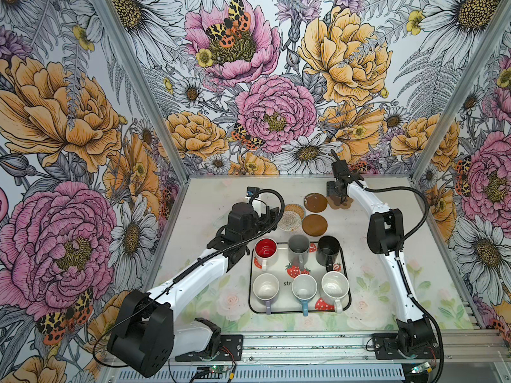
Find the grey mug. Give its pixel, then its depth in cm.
(298, 249), 93.6 cm
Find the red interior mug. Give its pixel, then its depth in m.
(265, 248), 0.949 m
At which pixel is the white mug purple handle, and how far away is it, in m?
(266, 286), 0.866 m
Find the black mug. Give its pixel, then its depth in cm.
(328, 249), 94.8 cm
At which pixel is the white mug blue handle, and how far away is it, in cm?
(303, 288), 86.2 cm
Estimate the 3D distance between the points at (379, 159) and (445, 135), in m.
0.290
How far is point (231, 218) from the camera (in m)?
0.623
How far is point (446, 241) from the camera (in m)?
1.051
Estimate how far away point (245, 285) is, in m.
0.884
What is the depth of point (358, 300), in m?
0.853
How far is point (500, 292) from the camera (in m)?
0.779
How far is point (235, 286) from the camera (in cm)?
87.8
